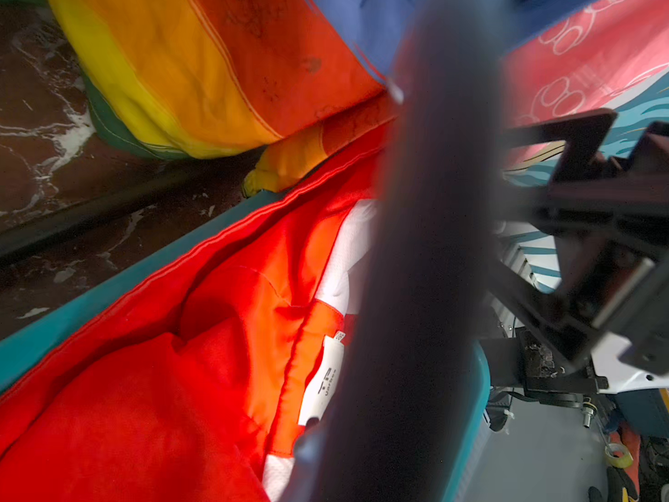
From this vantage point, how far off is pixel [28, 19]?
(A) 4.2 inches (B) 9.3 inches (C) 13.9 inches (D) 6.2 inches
(B)
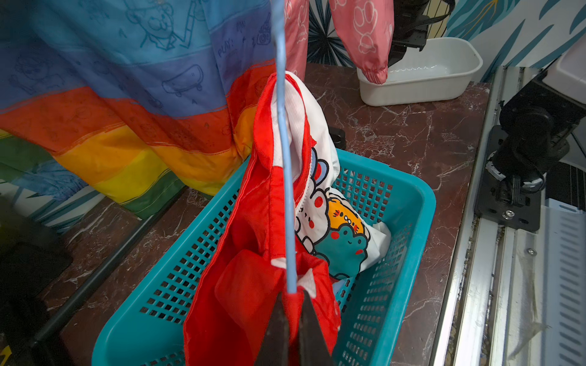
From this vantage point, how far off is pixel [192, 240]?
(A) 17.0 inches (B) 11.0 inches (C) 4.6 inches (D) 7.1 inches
(B)
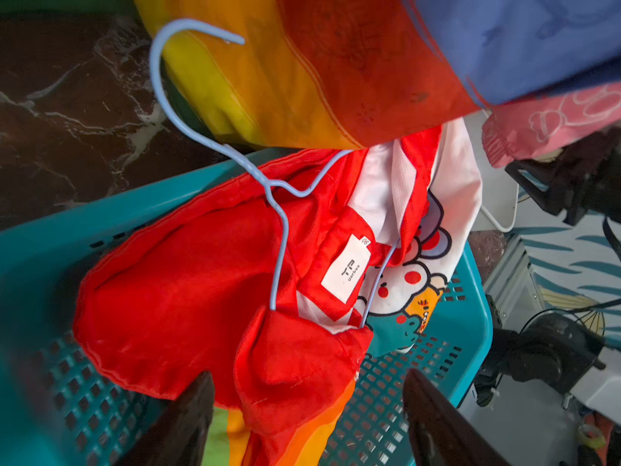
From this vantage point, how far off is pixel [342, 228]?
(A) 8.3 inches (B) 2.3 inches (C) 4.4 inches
(A)
